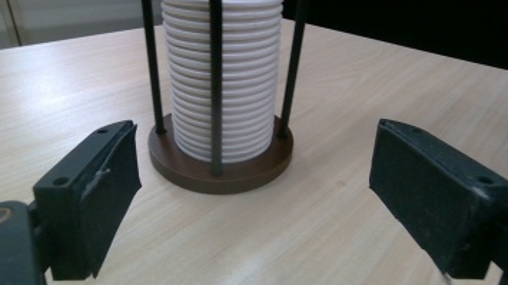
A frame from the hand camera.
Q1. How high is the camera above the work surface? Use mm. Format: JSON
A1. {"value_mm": 139}

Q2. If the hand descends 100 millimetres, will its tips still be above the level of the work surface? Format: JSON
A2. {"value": false}

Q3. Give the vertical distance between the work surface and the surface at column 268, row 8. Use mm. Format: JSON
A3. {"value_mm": 108}

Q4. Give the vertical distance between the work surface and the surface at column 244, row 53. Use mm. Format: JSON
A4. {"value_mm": 86}

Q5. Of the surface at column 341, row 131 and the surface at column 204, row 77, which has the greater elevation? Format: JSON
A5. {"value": "surface at column 204, row 77"}

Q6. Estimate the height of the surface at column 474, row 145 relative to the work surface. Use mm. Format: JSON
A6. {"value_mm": 0}

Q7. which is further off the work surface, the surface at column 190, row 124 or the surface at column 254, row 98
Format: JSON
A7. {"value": "surface at column 254, row 98"}

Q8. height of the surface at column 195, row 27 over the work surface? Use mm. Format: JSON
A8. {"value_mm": 99}

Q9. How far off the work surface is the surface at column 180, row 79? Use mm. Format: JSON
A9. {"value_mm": 65}

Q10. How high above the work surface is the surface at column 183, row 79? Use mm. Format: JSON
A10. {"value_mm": 66}

